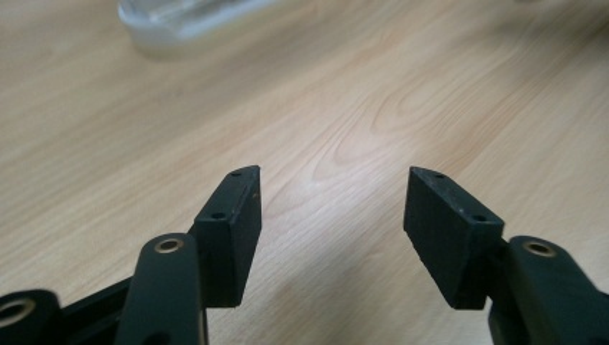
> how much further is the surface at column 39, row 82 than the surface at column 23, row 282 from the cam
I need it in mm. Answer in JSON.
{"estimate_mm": 84}
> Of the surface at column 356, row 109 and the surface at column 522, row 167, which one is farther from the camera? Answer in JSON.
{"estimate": "surface at column 356, row 109"}
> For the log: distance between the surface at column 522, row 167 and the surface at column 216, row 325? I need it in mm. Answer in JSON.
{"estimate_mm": 155}
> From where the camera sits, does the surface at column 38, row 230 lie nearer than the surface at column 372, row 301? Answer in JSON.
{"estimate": false}
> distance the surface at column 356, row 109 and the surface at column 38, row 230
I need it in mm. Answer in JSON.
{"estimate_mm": 170}
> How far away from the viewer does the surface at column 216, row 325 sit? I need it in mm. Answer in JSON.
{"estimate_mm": 115}
